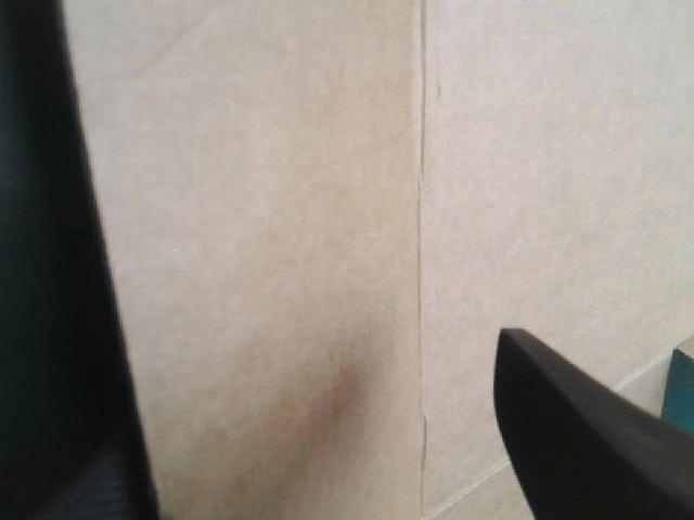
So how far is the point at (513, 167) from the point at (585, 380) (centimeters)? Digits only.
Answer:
10
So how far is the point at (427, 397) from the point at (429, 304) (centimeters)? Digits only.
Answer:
3
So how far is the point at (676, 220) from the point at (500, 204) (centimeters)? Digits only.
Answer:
14
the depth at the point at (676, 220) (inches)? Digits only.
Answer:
11
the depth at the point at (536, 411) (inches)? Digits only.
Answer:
4
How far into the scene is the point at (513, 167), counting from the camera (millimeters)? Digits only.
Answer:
181
